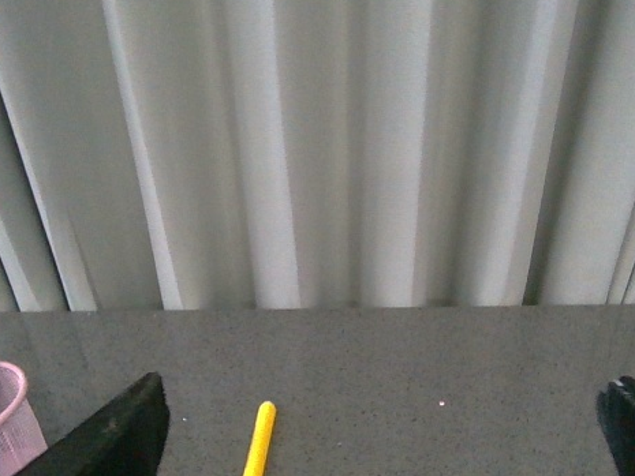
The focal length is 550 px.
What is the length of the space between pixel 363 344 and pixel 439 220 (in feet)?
0.58

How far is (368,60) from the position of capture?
1.884 ft

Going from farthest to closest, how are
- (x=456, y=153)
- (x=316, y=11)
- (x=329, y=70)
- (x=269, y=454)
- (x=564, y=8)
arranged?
(x=456, y=153)
(x=329, y=70)
(x=316, y=11)
(x=564, y=8)
(x=269, y=454)

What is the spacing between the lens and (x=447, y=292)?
709 mm

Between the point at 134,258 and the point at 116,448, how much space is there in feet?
2.14

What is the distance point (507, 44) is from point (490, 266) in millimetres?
248

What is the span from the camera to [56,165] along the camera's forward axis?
0.59 meters

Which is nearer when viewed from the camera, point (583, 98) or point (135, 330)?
point (583, 98)

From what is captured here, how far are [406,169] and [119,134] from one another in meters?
0.33

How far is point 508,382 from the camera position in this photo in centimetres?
52.6

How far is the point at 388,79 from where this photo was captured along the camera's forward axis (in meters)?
0.56

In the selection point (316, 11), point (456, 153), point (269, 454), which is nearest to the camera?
point (269, 454)

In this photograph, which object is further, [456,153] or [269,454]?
[456,153]

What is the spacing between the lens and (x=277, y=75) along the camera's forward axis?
53.1 cm

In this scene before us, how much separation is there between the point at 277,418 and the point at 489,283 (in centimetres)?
31.5

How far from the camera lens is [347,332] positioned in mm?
618

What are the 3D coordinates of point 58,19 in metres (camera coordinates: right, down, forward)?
(-0.253, -0.213, 0.546)

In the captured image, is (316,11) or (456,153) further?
(456,153)

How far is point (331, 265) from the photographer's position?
0.69m

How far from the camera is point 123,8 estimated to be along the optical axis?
1.667 ft

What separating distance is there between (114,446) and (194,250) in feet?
1.94

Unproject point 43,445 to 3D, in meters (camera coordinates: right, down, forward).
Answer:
(-0.216, 0.163, 0.421)

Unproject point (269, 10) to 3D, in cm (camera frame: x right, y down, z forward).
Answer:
(-4.3, -20.7, 50.6)
